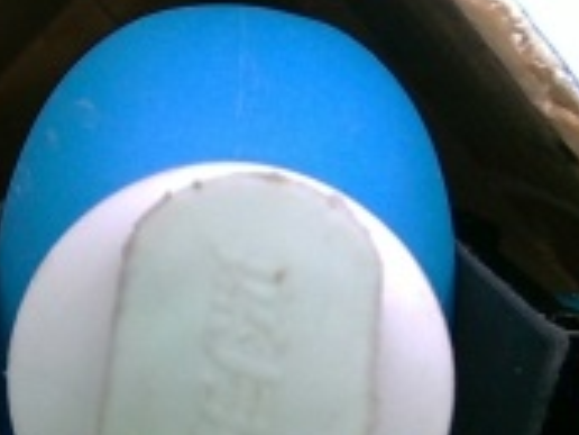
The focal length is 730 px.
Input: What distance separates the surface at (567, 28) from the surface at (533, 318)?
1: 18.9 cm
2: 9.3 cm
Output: 1
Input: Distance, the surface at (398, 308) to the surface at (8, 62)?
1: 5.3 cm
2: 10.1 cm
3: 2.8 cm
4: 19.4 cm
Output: 4
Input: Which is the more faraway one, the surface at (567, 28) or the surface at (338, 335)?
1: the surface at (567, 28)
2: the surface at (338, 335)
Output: 1
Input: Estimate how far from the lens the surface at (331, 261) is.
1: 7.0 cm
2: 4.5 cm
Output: 1
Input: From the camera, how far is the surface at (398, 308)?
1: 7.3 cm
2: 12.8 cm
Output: 1
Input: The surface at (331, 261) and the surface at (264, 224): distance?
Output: 0.7 cm
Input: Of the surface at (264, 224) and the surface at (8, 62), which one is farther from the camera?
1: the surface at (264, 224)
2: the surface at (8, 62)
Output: 2
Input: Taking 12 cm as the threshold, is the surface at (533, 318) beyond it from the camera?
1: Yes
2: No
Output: 2
